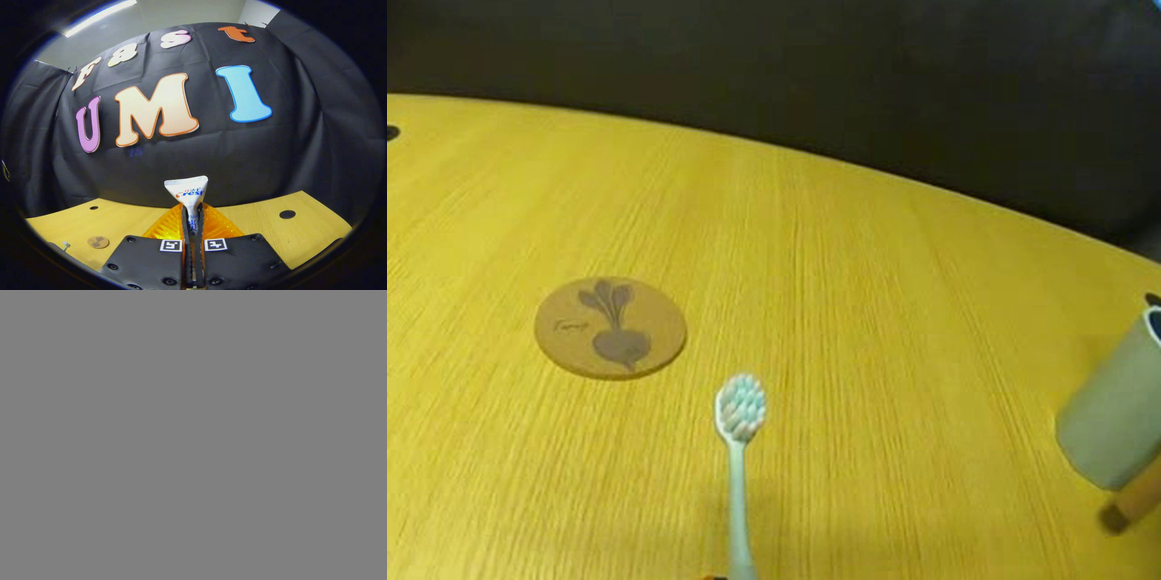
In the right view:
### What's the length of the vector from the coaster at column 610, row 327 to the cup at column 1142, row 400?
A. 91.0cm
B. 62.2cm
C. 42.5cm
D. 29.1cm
D

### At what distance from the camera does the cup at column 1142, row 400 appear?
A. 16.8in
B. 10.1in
B

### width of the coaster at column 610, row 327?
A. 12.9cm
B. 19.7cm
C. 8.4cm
C

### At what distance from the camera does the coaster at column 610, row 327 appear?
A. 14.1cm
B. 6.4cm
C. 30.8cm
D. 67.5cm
C

